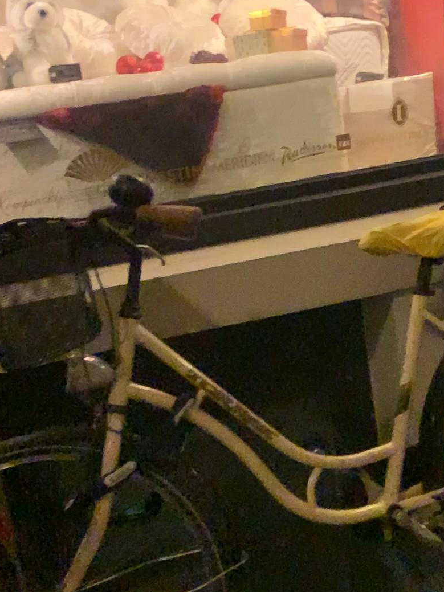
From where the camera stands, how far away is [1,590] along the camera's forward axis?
2070 mm

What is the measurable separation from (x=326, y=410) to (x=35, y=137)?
104cm

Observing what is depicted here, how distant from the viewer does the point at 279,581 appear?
2250 millimetres

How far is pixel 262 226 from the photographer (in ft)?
7.39

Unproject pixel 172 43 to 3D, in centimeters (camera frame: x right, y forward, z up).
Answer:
(-12, 228, 63)

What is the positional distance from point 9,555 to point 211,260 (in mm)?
774

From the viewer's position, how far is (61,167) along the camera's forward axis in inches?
87.5

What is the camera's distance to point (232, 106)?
2351 mm

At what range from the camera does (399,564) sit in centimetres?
220

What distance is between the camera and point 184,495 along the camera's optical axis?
1.88 meters

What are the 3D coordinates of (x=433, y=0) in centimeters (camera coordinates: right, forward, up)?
(57, 245, 80)

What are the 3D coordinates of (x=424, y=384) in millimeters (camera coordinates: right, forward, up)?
(427, 1895, -187)

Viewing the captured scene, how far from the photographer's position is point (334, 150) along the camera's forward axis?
243cm

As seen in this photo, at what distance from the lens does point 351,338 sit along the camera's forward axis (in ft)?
7.72
